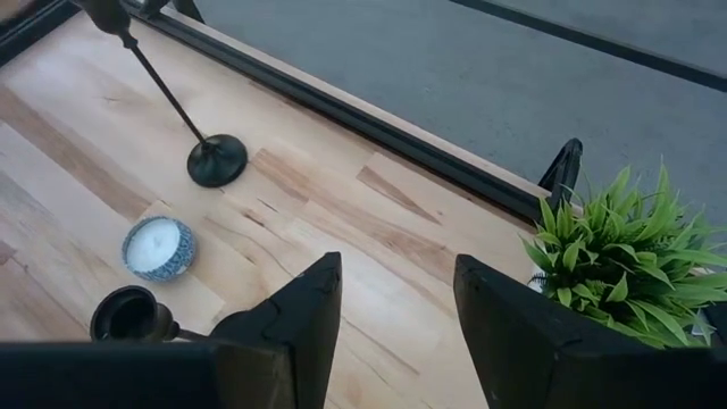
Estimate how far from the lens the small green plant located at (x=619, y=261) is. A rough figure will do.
It's 21 cm away.
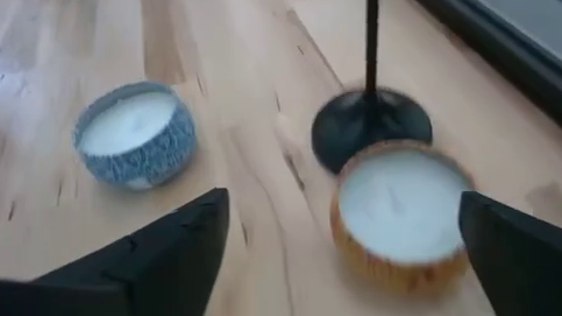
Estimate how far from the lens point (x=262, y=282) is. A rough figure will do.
It's 17 cm away.
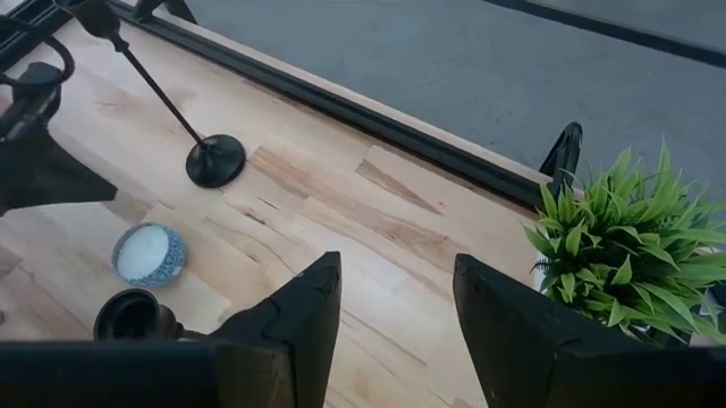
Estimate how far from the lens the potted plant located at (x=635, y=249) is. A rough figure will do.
It's 20 cm away.
